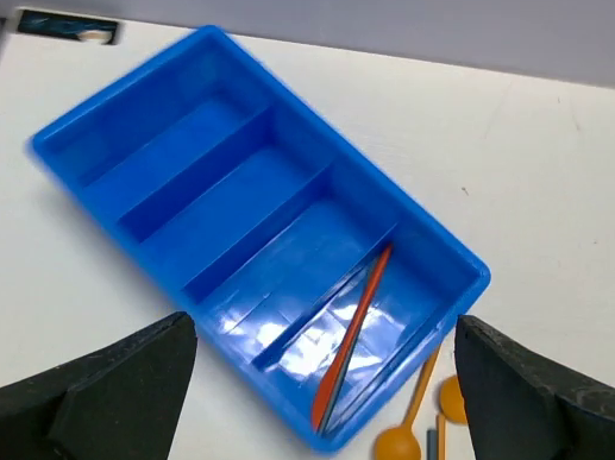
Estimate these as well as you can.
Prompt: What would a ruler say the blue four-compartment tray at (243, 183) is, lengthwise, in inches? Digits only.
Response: 13.7

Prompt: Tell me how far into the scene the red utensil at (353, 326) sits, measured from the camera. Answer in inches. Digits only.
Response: 16.8

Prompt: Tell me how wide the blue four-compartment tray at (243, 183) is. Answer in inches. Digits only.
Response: 7.7

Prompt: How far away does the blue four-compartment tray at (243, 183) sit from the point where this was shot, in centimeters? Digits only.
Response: 46.8

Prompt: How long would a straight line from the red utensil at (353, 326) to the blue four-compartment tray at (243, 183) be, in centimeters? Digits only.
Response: 18.1

